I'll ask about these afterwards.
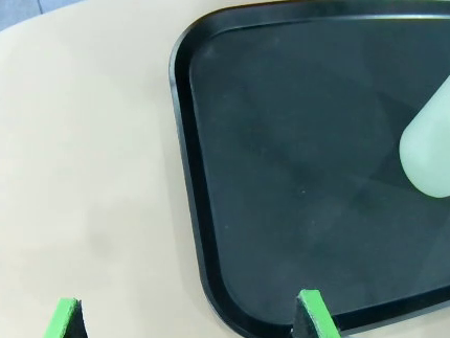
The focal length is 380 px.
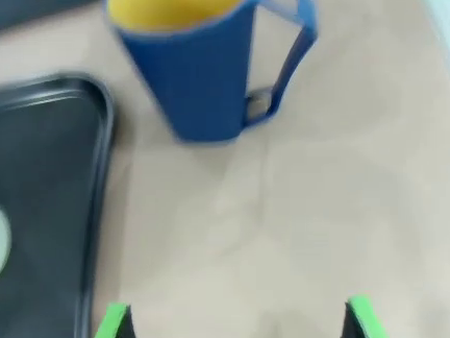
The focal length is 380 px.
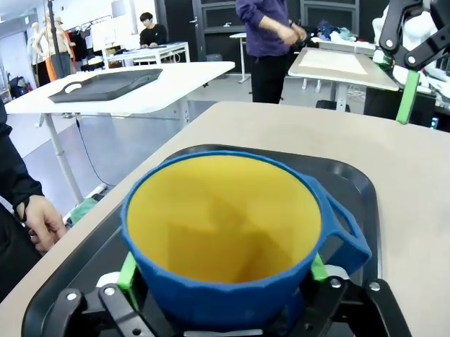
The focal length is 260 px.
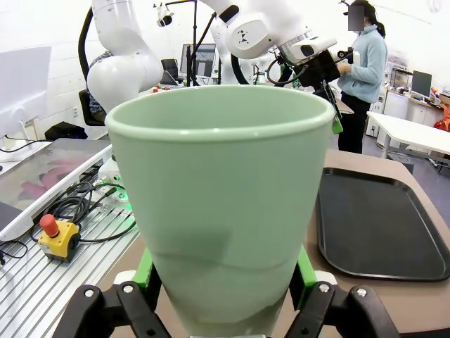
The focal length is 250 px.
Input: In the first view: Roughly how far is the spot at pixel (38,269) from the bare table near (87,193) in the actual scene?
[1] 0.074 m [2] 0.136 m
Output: [1] 0.074 m
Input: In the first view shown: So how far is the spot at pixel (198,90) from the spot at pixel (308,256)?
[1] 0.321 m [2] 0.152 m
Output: [2] 0.152 m
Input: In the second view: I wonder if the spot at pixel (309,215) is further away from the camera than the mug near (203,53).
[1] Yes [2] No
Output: [1] Yes
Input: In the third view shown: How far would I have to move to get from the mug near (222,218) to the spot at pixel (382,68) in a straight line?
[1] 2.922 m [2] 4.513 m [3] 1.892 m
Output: [3] 1.892 m
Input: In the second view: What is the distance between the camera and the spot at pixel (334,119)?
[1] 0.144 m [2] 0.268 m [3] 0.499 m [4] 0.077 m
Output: [2] 0.268 m
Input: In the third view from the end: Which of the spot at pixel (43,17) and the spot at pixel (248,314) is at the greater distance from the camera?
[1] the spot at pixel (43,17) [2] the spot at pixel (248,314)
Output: [1] the spot at pixel (43,17)
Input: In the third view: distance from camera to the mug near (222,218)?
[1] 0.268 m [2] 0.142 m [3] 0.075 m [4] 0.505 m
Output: [2] 0.142 m
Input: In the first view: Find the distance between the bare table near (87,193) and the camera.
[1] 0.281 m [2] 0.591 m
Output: [1] 0.281 m
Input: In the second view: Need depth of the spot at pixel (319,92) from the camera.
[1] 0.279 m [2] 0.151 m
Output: [1] 0.279 m
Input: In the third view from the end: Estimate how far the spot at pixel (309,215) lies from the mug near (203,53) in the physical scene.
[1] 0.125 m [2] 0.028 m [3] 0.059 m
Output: [1] 0.125 m
